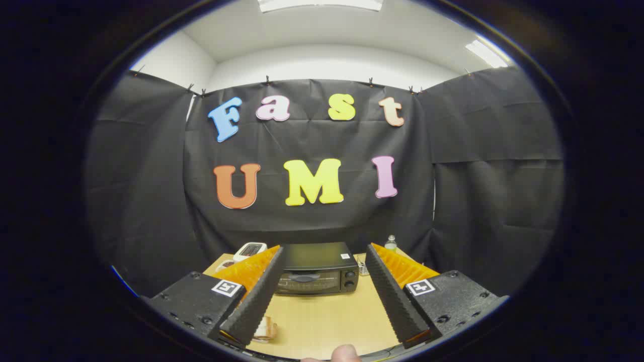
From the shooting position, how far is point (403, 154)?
1054 millimetres

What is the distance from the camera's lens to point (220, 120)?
879mm

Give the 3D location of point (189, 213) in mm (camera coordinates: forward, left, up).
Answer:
(801, 954, -242)

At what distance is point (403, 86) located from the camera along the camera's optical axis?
1.050 m

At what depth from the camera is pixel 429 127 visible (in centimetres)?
104.4

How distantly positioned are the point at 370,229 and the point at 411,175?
53.8 cm

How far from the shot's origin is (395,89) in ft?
3.444

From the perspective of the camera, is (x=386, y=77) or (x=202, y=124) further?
(x=386, y=77)

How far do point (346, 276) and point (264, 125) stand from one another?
1.062 meters

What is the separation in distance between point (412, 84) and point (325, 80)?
832mm

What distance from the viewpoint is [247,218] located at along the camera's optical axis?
35.94 inches

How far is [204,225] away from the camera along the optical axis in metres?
0.851

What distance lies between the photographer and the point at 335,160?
102.7cm

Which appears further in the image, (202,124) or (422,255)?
(422,255)

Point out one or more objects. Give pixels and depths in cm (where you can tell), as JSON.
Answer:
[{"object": "toaster oven", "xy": [317, 269], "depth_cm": 51.1}, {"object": "worktop", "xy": [327, 317]}, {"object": "clear bottle", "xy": [390, 243]}]

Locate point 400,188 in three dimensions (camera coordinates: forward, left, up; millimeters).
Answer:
(1074, -529, -46)

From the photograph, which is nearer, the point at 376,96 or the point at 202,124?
the point at 202,124

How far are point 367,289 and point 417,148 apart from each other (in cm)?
111.0
